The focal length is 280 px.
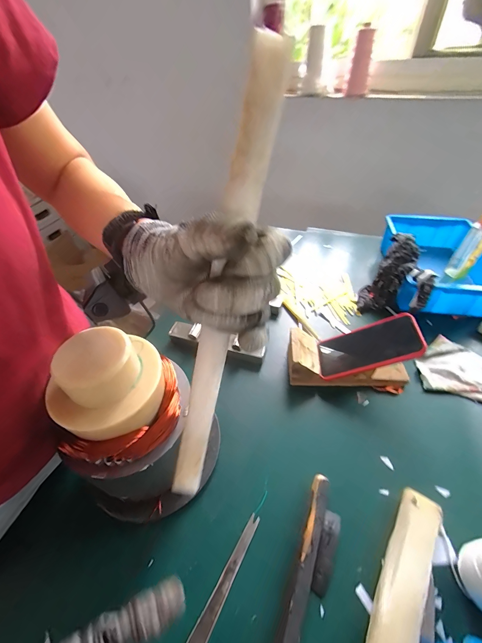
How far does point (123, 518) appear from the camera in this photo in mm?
379

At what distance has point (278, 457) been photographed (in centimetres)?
45.5

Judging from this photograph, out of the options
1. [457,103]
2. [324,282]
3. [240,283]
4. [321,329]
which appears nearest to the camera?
[240,283]

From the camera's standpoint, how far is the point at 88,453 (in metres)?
0.282

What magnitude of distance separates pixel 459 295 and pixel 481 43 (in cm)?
77.4

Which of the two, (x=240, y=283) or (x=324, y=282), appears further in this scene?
(x=324, y=282)

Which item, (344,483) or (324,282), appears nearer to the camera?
(344,483)

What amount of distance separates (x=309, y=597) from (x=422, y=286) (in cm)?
51.9

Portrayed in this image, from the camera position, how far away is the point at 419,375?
1.675 ft

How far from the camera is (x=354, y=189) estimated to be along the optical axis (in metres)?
1.397

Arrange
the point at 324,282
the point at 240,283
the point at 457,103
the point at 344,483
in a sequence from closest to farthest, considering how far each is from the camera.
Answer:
the point at 240,283
the point at 344,483
the point at 324,282
the point at 457,103

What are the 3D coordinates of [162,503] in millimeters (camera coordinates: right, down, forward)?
(-105, 244, 384)

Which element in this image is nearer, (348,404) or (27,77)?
(27,77)

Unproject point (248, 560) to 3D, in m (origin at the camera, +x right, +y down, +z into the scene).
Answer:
(0.010, 0.314, 0.379)

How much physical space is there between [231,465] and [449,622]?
0.292 metres

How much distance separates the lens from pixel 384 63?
0.861m

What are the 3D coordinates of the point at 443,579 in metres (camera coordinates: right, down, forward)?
(0.234, 0.297, 0.333)

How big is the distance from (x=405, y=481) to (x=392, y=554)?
0.094 meters

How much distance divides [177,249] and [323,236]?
765 millimetres

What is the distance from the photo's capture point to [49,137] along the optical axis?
0.273 m

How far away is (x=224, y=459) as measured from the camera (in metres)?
0.456

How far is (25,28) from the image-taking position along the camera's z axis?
0.206m

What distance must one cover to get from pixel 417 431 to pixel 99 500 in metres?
0.480
